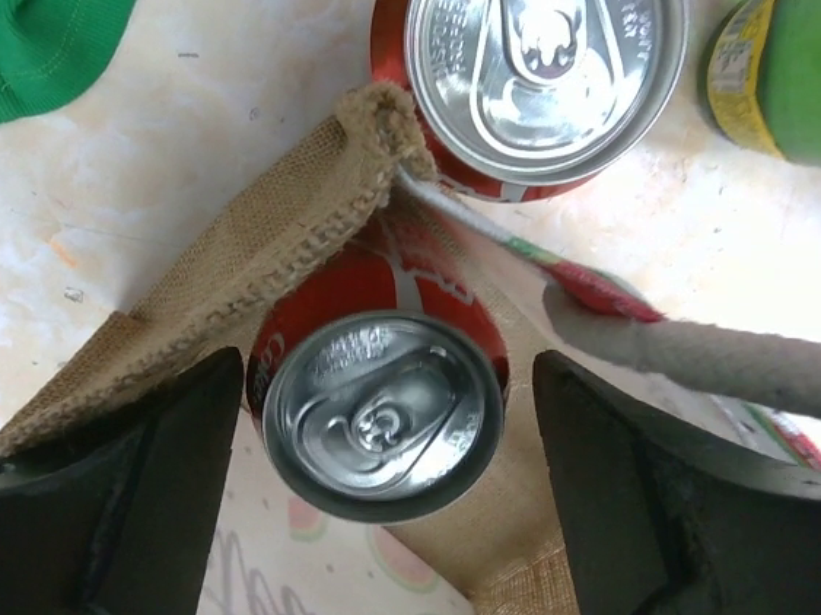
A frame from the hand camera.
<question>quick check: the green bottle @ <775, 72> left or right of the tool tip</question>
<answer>Relative to the gripper, the green bottle @ <775, 72> is on the right.</answer>
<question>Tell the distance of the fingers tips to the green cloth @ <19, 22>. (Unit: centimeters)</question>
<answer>The distance separating the green cloth @ <19, 22> from the fingertips is 16.5 cm.</answer>
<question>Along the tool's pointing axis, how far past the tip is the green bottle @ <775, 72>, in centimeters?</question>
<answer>Depth-wise, along the approach, the green bottle @ <775, 72> lies in front of the fingers by 8.6 cm.</answer>
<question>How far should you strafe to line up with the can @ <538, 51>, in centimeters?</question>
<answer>Centering the tool tip on the can @ <538, 51> calls for a sideways translation of 2.8 cm to the right.</answer>
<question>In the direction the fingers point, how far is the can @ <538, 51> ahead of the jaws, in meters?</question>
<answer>The can @ <538, 51> lies ahead of the gripper tips, along the gripper axis, by 0.021 m.</answer>
